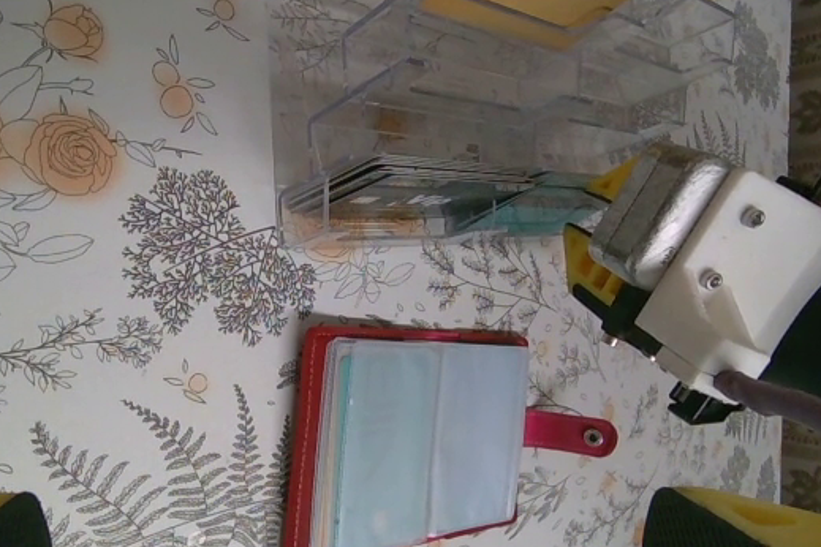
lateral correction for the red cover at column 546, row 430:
Right
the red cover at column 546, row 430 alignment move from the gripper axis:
Right by 0.12 m, down by 0.15 m
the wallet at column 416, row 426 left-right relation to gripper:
Right
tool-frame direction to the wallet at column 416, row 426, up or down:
Down
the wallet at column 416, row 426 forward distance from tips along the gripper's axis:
0.16 m
